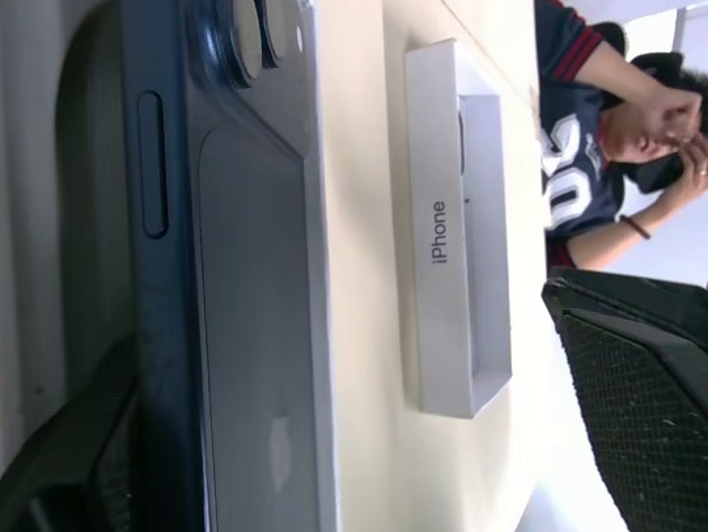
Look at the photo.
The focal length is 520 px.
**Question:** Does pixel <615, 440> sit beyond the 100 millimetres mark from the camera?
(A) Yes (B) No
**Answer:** B

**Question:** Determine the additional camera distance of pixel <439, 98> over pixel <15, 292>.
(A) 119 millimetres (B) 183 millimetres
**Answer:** B

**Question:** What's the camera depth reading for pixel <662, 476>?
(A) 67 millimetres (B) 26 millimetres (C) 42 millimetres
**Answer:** A

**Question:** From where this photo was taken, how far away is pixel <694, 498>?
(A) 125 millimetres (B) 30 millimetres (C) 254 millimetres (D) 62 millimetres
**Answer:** D

